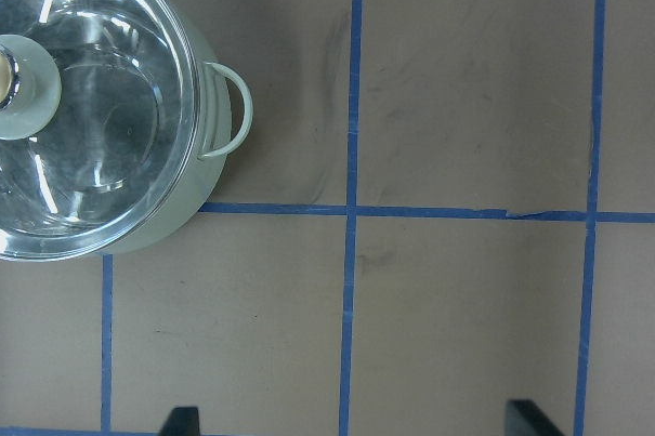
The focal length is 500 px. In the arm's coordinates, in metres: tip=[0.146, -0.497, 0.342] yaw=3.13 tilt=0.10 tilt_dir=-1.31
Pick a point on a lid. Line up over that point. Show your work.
Lid: at (93, 143)
Going straight down, the gripper lands at: (333, 286)
Error right in the image ≈ -0.184 m
Error up in the image ≈ 0.126 m
Image right, in the arm's axes = (cos(yaw), sin(yaw)) = (cos(3.13), sin(3.13)) = (-1.000, 0.012)
Image up, in the arm's axes = (-sin(yaw), cos(yaw)) = (-0.012, -1.000)
Move = error right × image right + error up × image up = -0.184 × (-1.000, 0.012) + 0.126 × (-0.012, -1.000) = (0.182, -0.128) m
Target = tip + move = (0.146, -0.497) + (0.182, -0.128) = (0.328, -0.625) m
Length of the move = √(0.182² + (-0.128)²) = 0.223 m
Lined up before moving (within 0.02 m)? 0.223 ≥ 0.02, so no
